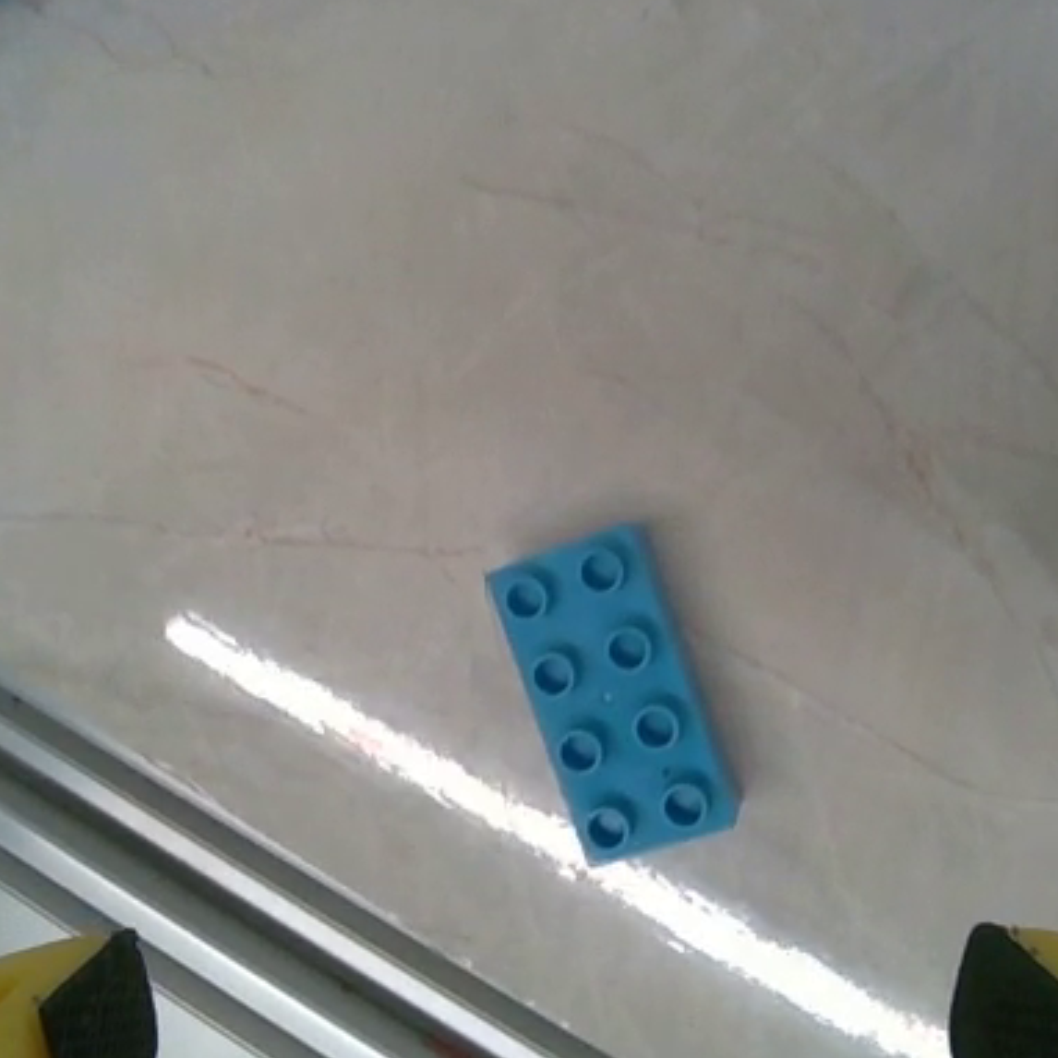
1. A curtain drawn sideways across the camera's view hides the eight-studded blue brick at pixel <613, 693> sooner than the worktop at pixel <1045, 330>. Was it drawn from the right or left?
Left
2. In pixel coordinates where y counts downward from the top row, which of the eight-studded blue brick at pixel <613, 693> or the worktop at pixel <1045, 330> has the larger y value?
The eight-studded blue brick
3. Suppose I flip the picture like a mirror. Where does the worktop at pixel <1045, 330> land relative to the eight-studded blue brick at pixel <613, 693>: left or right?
Left
